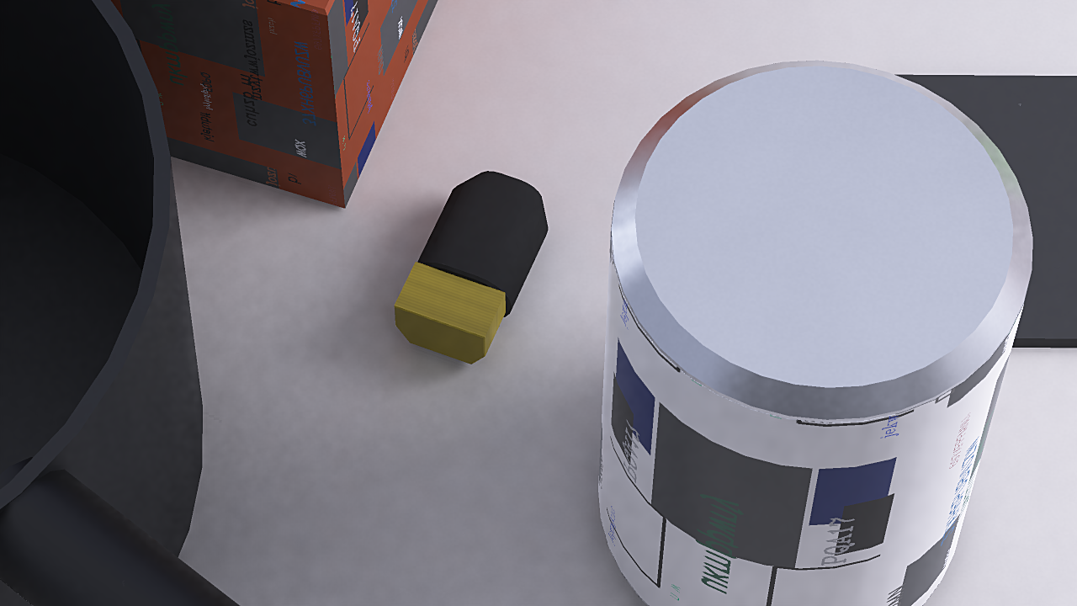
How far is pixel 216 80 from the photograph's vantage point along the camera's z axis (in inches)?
25.24

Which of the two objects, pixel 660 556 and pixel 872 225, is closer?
pixel 872 225

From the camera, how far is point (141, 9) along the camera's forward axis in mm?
628

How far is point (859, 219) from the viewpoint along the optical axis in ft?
1.767

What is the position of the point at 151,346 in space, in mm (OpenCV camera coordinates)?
(-70, 8, 556)

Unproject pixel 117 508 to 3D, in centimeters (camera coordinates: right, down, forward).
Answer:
(-7.8, 3.8, 57.2)

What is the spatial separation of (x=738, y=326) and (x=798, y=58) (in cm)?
17.4

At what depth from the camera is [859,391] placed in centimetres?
52.2

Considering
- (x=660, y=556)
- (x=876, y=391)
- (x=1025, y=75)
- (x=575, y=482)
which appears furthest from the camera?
(x=1025, y=75)

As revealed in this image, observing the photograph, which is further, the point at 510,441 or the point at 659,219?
the point at 510,441

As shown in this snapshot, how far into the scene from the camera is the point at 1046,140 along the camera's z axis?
674 mm

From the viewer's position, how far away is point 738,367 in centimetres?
52.4

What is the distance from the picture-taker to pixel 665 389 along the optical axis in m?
0.540

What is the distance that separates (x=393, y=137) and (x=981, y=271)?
184 mm

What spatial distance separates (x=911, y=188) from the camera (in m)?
0.542

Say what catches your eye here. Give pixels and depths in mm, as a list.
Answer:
- can (804, 339): 526 mm

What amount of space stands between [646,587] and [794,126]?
11.0 centimetres

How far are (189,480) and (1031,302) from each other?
181mm
